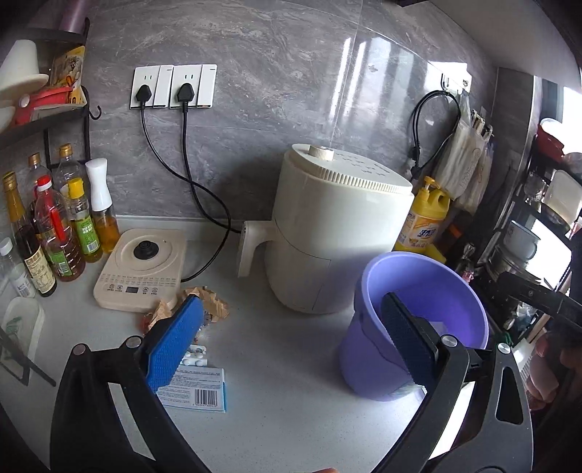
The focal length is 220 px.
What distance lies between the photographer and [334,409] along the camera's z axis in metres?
0.24

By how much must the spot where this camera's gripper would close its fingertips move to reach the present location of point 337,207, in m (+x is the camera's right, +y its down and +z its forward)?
(0.058, -0.067, 0.140)

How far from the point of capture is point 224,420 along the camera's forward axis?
199 mm

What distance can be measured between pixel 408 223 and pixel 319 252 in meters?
0.39

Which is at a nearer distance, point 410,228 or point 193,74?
point 193,74

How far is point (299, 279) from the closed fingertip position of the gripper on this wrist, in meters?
0.21

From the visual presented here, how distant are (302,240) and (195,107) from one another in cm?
32.0

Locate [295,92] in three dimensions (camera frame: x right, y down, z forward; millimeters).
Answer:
(11, -278, 380)

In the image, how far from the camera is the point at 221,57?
1.010 feet

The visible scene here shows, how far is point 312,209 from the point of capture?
0.28 metres

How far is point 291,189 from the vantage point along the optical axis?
0.31 metres

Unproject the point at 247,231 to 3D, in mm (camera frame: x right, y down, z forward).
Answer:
(-67, -3, 350)

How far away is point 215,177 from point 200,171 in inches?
1.37

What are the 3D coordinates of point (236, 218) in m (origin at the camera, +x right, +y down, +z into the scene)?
(-0.126, -0.034, 0.510)

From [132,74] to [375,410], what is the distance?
0.72 m

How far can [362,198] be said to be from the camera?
266 millimetres

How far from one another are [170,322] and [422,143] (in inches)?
25.21

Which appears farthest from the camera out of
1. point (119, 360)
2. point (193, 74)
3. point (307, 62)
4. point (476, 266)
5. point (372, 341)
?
point (476, 266)

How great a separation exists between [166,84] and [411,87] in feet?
1.78

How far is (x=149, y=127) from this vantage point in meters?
0.35

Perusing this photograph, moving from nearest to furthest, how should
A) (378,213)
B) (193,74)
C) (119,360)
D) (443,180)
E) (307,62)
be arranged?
(119,360)
(378,213)
(193,74)
(307,62)
(443,180)

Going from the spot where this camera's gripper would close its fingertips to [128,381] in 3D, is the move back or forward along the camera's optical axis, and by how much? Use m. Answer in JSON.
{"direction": "back", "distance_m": 0.086}

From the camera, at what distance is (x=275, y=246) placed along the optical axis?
367mm

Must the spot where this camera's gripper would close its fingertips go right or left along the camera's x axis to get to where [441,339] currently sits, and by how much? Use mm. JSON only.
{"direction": "right", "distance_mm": 59}

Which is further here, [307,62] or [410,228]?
[410,228]

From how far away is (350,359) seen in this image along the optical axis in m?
0.26

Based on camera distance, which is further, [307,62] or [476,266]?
[476,266]
